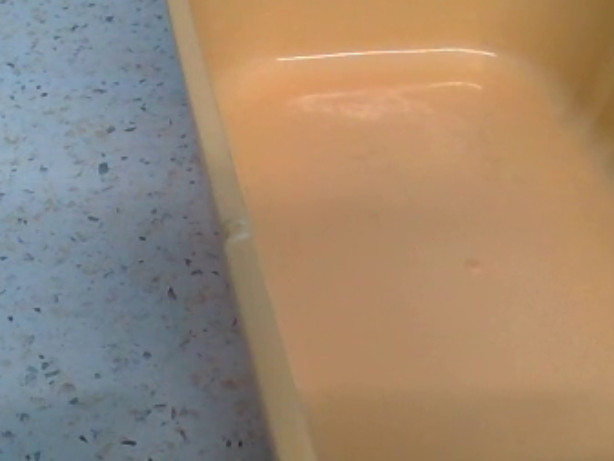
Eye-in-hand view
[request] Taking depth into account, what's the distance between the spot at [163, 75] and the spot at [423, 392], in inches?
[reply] approx 6.3 inches
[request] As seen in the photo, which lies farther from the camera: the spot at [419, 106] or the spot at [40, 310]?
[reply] The spot at [419, 106], by depth.
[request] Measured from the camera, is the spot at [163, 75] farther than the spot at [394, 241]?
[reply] yep
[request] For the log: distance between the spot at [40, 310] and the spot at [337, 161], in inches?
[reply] ~4.1 inches
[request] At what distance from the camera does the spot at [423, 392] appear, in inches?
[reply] Roughly 7.1 inches.
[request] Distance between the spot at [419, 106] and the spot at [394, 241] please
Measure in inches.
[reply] About 2.8 inches.
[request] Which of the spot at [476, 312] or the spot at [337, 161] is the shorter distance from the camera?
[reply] The spot at [476, 312].
